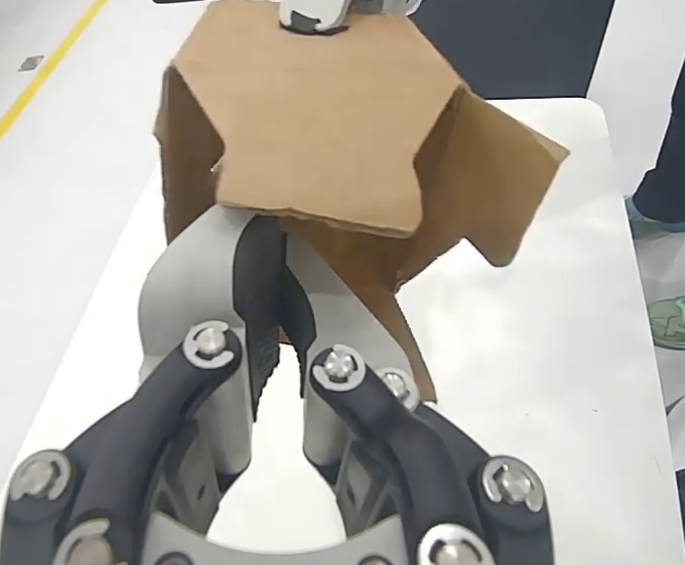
Is it the surface at (x=80, y=19) or the carton at (x=331, y=147) that's farther from the camera? Answer in a sentence. -> Between the surface at (x=80, y=19) and the carton at (x=331, y=147), the more distant from the lens is the surface at (x=80, y=19).
What is the depth value of the surface at (x=311, y=303)? Answer in a sentence. -> The distance from the camera to the surface at (x=311, y=303) is 0.10 m.
Camera-to-surface at (x=649, y=482) range? Answer in a sentence. -> Relative to the camera, the surface at (x=649, y=482) sits at a depth of 0.41 m.
Work out how far the surface at (x=649, y=482) is from the carton at (x=331, y=147). Answer in a sentence. -> distance from the surface at (x=649, y=482) to the carton at (x=331, y=147) is roughly 0.42 m
How much farther into the scene does the surface at (x=93, y=24) lie than the surface at (x=156, y=293)? Answer in a sentence. -> The camera's distance to the surface at (x=93, y=24) is greater than its distance to the surface at (x=156, y=293) by 2.20 m.
How far away does the surface at (x=374, y=377) sit from the point where this was shot? Answer in a sentence. -> From where the picture was taken, the surface at (x=374, y=377) is about 0.09 m away.
distance camera the surface at (x=220, y=301)
Answer in a sentence. -> The surface at (x=220, y=301) appears at a camera distance of 0.09 m.
